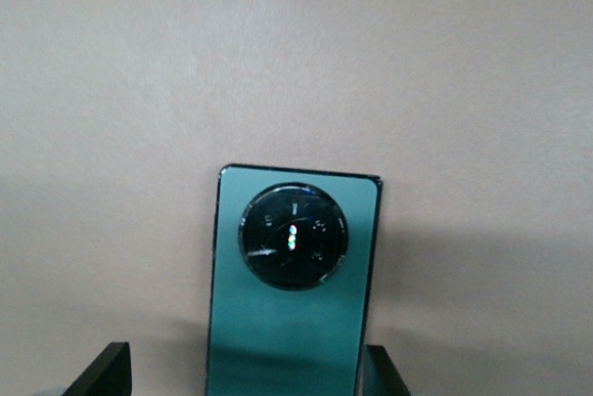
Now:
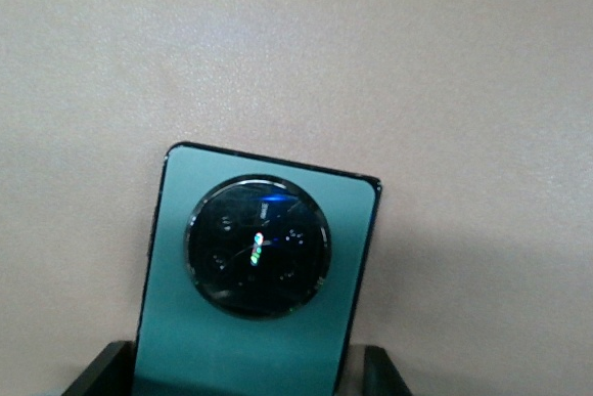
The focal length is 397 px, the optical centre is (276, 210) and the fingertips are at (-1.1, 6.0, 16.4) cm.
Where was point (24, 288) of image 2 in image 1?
[122, 282]
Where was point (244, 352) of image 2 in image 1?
[289, 315]
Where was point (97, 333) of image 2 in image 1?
[179, 312]
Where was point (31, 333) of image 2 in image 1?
[130, 316]
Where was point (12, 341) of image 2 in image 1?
[117, 323]
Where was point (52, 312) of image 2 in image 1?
[145, 299]
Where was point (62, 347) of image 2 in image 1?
[155, 324]
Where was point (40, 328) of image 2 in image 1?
[136, 312]
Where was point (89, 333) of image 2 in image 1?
[172, 312]
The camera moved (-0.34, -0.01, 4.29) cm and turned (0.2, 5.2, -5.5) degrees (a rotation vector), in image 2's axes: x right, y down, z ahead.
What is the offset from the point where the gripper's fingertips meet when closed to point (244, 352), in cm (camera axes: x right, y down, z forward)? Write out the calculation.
In image 1: (289, 315)
Lens distortion: small
Corrected for the turn = (289, 315) rotated by (-0.2, -5.2, 5.5) degrees = (243, 316)
Parallax in y = 316 − 352 = -36 px
Pixels from centre = 316 − 210 = 106 px
Depth = (focal length × move down − pixels from centre × move ahead) ÷ parallax = (397 × (-0.01) − 106 × 4.29) ÷ (-36) = (-3.97 − 454.74) ÷ (-36) = -458.71 ÷ (-36) = 12.7 cm
Right of the camera = (x − centre x) × depth ÷ focal length = (244 − 276) × 12.7 ÷ 397 = -1.0 cm
Down from the camera = (y − centre y) × depth ÷ focal length = (352 − 210) × 12.7 ÷ 397 = 4.5 cm
Offset = (right, down, depth) − fingertips = (-1.0, 4.5, 12.7) − (-1.1, 6.0, 16.4) = (0.1, -1.5, -3.7) cm
Between the fingers? maybe
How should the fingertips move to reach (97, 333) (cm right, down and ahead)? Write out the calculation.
In image 1: (179, 312)
Lens distortion: small
Corrected for the turn = (179, 312) rotated by (-0.2, -5.2, 5.5) degrees = (130, 305)
Parallax in x = 130 − 97 = 33 px
Pixels from centre = 130 − 276 = -146 px
Depth = (focal length × move right − pixels from centre × move ahead) ÷ parallax = (397 × (-0.34) − (-146) × 4.29) ÷ 33 = (-134.98 − (-626.34)) ÷ 33 = 491.36 ÷ 33 = 14.9 cm
Right of the camera = (x − centre x) × depth ÷ focal length = (97 − 276) × 14.9 ÷ 397 = -6.7 cm
Down from the camera = (y − centre y) × depth ÷ focal length = (333 − 210) × 14.9 ÷ 397 = 4.6 cm
Offset = (right, down, depth) − fingertips = (-6.7, 4.6, 14.9) − (-1.1, 6.0, 16.4) = (-5.6, -1.4, -1.5) cm
Between the fingers? no
